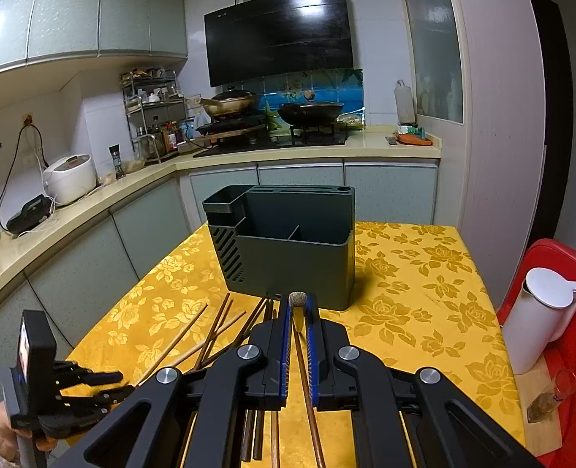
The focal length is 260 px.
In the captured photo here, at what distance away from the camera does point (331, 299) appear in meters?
0.36

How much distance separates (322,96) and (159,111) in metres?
1.01

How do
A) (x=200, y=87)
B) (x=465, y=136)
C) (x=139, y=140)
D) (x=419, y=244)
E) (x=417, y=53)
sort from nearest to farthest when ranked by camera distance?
(x=419, y=244), (x=465, y=136), (x=417, y=53), (x=139, y=140), (x=200, y=87)

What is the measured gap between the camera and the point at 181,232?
4.166 ft

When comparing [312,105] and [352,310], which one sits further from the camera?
[312,105]

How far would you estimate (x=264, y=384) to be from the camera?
0.06 meters

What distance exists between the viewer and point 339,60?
1123 millimetres

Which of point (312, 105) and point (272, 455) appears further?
point (312, 105)

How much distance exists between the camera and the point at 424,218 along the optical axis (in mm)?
990

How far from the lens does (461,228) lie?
0.70m

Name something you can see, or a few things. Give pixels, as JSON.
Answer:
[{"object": "light wooden chopstick", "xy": [305, 385]}, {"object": "white jug", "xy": [546, 313]}, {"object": "small glass", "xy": [554, 393]}]

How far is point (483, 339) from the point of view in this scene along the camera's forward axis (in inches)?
10.07

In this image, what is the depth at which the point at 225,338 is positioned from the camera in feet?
1.11

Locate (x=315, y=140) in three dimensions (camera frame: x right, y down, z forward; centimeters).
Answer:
(12.5, -43.6, 114.7)

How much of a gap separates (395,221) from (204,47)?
1592 millimetres

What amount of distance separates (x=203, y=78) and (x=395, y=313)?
1758 millimetres

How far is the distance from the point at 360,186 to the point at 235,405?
1025 mm

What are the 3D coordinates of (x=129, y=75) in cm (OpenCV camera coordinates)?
(-90.8, -90.0, 106.5)
